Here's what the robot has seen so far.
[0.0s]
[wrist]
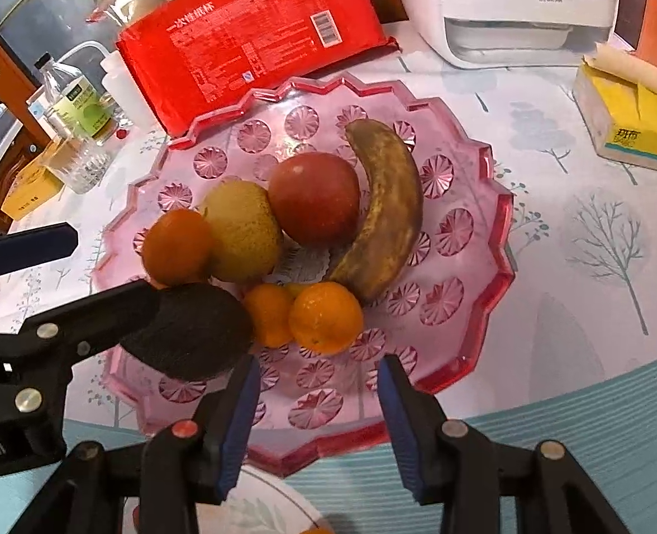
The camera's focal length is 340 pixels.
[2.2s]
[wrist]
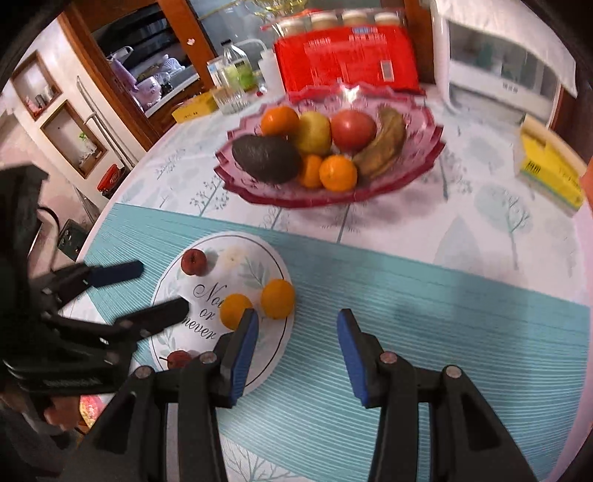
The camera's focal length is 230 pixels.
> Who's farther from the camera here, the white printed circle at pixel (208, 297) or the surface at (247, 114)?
The surface at (247, 114).
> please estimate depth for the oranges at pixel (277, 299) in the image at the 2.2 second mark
0.190 metres.
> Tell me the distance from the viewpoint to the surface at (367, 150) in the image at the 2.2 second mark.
0.225 metres.
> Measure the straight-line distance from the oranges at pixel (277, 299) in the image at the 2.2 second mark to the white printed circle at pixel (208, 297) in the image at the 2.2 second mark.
0.099 metres.
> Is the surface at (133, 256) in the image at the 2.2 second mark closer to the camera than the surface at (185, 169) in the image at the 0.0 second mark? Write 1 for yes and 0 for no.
0
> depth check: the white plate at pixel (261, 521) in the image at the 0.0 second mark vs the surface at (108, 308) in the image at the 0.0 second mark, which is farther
The white plate at pixel (261, 521) in the image at the 0.0 second mark.
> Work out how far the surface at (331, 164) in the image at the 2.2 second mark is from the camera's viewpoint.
0.218 metres.
